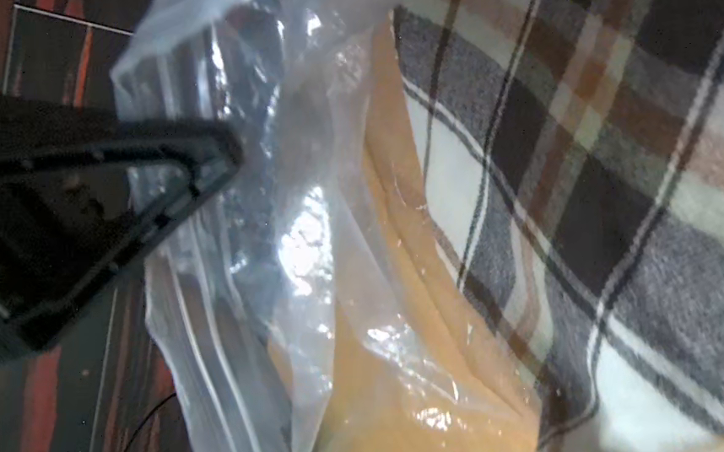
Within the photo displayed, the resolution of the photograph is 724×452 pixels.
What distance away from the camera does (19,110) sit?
20.0 centimetres

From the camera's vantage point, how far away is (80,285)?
7.96 inches

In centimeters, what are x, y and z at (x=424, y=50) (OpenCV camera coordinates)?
(4.1, -10.7, 36.8)

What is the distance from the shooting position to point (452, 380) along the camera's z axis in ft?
1.133

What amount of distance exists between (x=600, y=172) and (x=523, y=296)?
8.2 centimetres

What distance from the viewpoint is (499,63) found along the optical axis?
28.4 centimetres

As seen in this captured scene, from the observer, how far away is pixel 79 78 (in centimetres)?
71.6

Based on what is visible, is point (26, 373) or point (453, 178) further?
point (26, 373)

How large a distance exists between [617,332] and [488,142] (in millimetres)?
127

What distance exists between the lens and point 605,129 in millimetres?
203

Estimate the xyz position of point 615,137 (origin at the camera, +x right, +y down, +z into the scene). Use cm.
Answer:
(9.5, -3.1, 19.6)

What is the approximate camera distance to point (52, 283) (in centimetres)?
20.4

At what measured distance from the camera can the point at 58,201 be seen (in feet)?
0.673

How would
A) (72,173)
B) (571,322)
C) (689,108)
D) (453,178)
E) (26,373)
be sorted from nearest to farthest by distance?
1. (689,108)
2. (72,173)
3. (571,322)
4. (453,178)
5. (26,373)

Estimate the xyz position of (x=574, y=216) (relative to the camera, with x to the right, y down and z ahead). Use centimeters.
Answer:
(8.6, -0.3, 22.0)

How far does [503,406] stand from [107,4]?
1.984ft

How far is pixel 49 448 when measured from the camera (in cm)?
81.9

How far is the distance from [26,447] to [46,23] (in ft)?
1.469

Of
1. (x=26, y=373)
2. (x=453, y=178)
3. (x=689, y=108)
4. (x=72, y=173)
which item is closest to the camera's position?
(x=689, y=108)

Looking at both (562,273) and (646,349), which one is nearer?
(646,349)

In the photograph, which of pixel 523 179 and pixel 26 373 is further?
pixel 26 373

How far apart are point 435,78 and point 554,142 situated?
13.3 centimetres

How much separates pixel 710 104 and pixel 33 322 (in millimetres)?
213
